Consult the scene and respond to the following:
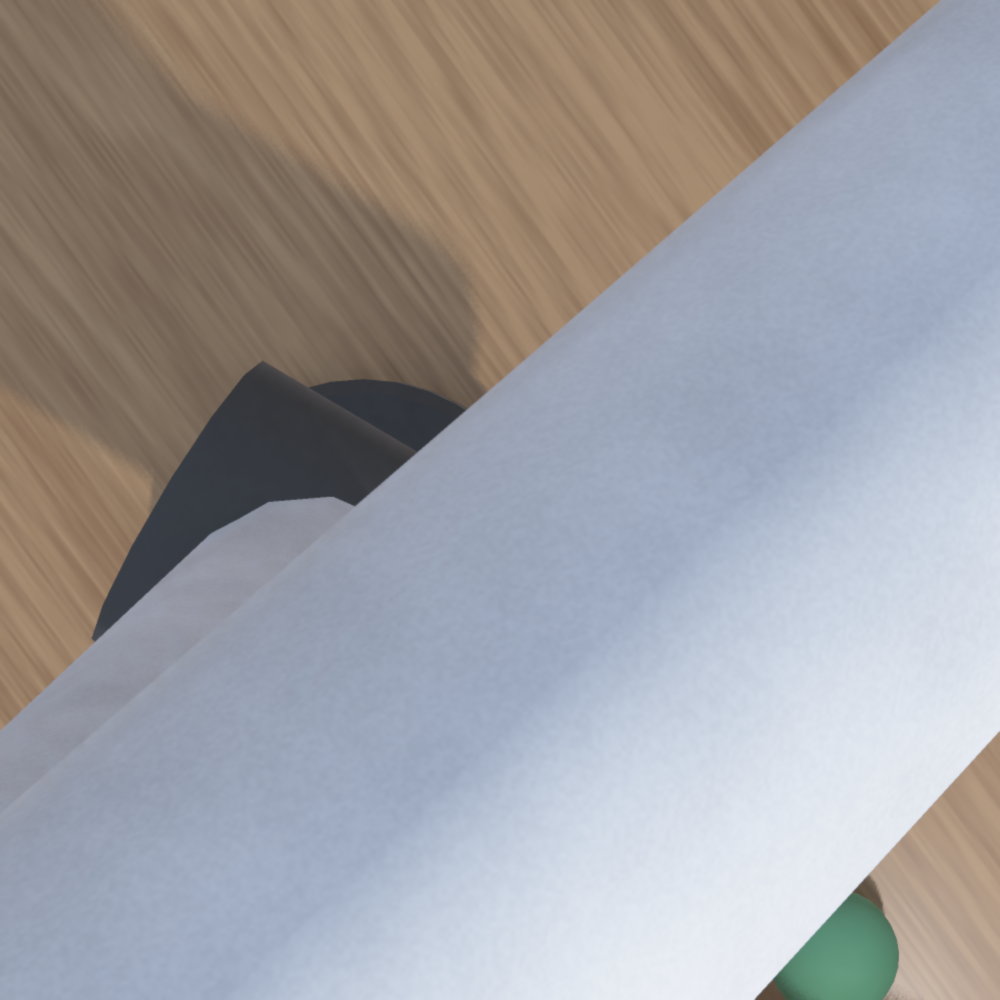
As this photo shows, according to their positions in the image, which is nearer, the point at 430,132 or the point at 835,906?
the point at 835,906

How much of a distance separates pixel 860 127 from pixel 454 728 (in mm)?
92

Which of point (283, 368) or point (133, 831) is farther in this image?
point (283, 368)

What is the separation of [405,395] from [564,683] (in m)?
0.50

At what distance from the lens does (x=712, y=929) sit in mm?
230

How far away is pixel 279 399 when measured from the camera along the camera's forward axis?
619 millimetres

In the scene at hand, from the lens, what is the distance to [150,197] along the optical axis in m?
0.76

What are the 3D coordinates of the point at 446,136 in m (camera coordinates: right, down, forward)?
(-0.017, -0.113, 0.755)

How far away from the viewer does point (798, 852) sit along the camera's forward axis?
0.24 meters

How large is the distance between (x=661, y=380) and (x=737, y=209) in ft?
0.10

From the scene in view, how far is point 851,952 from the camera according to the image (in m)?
0.72

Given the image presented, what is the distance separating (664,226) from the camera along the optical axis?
0.75 m

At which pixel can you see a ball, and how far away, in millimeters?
(844, 957), 723 millimeters

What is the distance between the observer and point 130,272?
760 millimetres

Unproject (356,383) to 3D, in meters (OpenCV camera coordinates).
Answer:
(-0.043, -0.035, 0.727)

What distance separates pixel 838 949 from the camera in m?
0.72

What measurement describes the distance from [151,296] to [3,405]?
58 millimetres

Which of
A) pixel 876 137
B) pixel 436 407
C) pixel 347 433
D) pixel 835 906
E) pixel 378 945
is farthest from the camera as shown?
pixel 436 407
